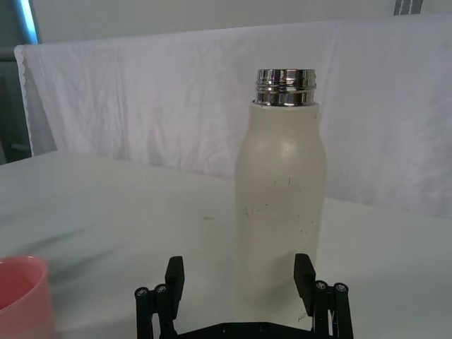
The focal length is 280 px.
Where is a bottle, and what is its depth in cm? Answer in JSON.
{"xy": [281, 162], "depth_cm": 18.2}
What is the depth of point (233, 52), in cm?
57.0
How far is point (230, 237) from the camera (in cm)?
40.8
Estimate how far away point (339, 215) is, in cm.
46.9
